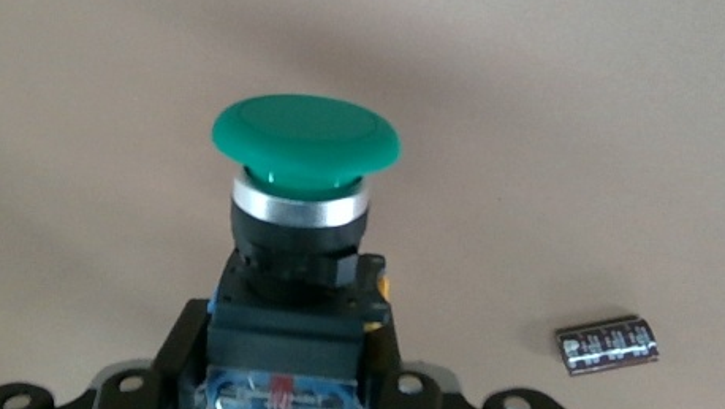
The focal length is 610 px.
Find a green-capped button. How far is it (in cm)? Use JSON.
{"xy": [304, 145], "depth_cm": 12.1}
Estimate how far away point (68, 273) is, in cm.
47.2
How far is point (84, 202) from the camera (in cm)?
45.4
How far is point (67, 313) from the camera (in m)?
0.48
